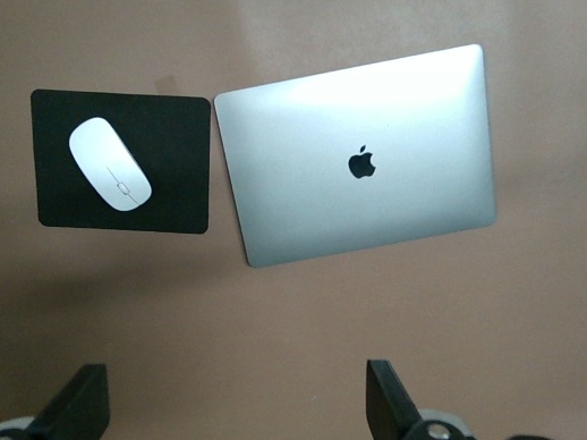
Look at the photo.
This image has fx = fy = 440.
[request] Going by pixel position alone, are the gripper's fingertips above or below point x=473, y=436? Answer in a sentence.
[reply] The gripper's fingertips appear above point x=473, y=436 in the picture.
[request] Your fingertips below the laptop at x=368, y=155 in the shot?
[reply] Yes.
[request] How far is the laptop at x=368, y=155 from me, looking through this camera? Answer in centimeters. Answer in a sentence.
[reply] The distance from the camera to the laptop at x=368, y=155 is 50.7 centimetres.
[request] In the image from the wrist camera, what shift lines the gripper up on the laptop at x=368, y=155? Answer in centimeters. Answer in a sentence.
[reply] Lining the jaws up with the laptop at x=368, y=155 requires a translation of 12.6 centimetres to the right and 8.9 centimetres up.
